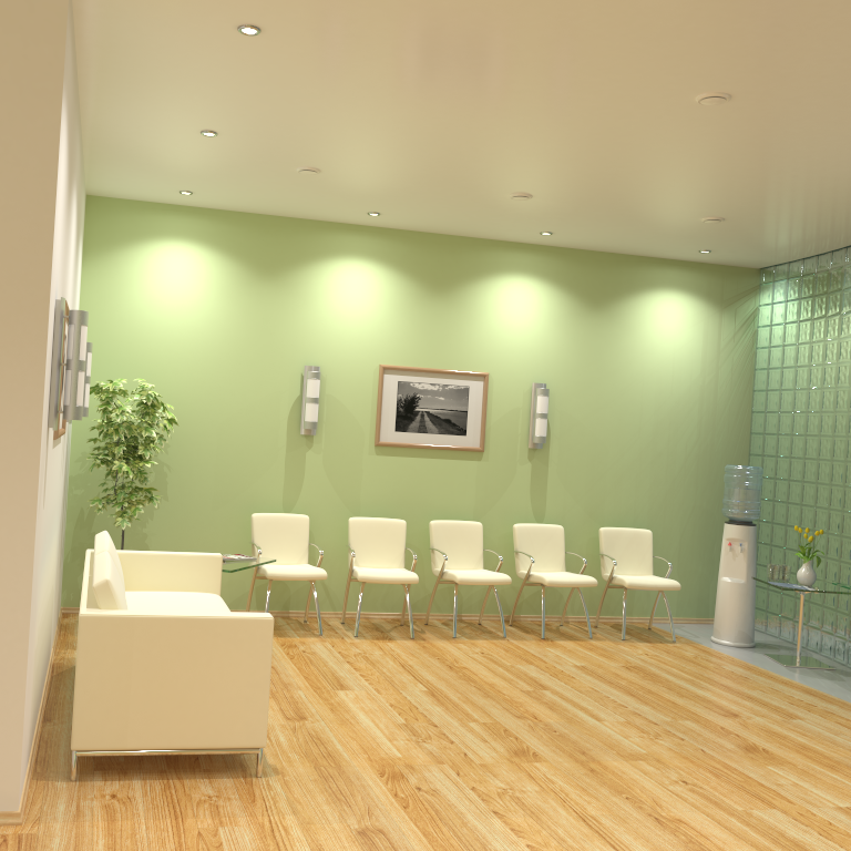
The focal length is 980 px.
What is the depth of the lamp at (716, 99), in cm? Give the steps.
Opposite edges: (696, 100), (731, 97)
True size: about 17.4 cm
Size in the image = sqrt((731 - 696)^2 + (100 - 97)^2) = 35 px
Distance = focal length * true size / size in the image = 980 * 17.4 / 35 = 487.2 cm
